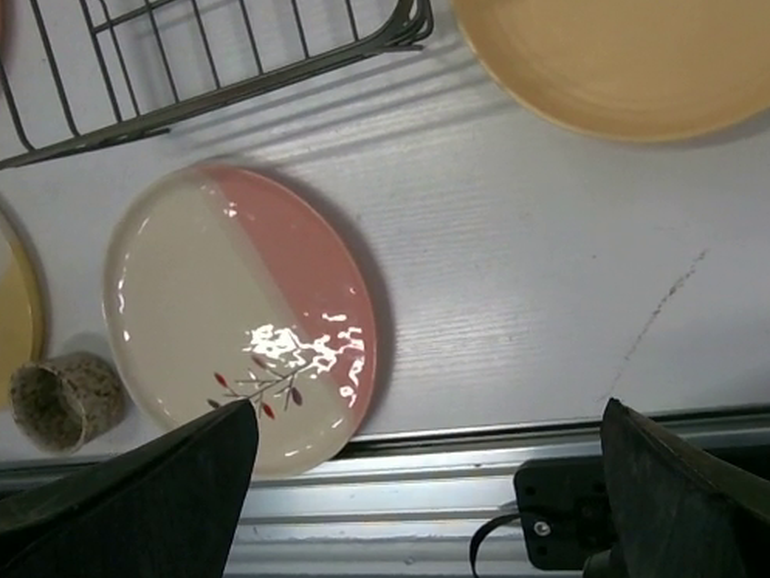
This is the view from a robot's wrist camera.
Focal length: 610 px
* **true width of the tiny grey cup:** 80 millimeters
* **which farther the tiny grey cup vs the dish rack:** The tiny grey cup
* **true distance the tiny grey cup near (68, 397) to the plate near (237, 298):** 185 millimeters
